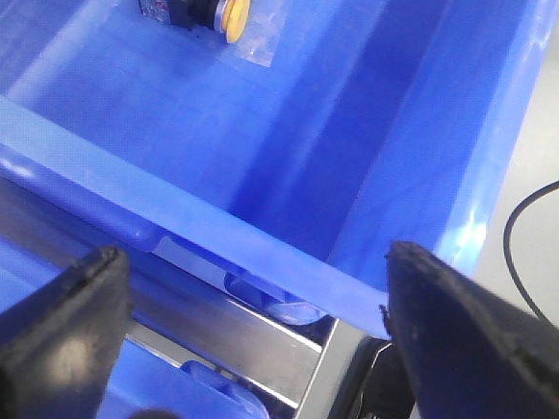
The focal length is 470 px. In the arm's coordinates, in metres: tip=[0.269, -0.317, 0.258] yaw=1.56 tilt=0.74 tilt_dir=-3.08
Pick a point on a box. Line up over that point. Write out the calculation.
Box: at (232, 236)
Where the gripper would land: (258, 334)
Gap right in the image ≈ -0.008 m
Gap up in the image ≈ 0.027 m
Image right, in the arm's axes = (cos(yaw), sin(yaw)) = (cos(1.56), sin(1.56)) = (0.011, 1.000)
Image up, in the arm's axes = (-sin(yaw), cos(yaw)) = (-1.000, 0.011)
Move = gap right × image right + gap up × image up = -0.008 × (0.011, 1.000) + 0.027 × (-1.000, 0.011) = (-0.027, -0.008) m
Target = tip + move = (0.269, -0.317) + (-0.027, -0.008) = (0.242, -0.325) m
Distance to move = √((-0.027)² + (-0.008)²) = 0.028 m
Lined up to begin with (within 0.02 m)? 0.028 ≥ 0.02, so no
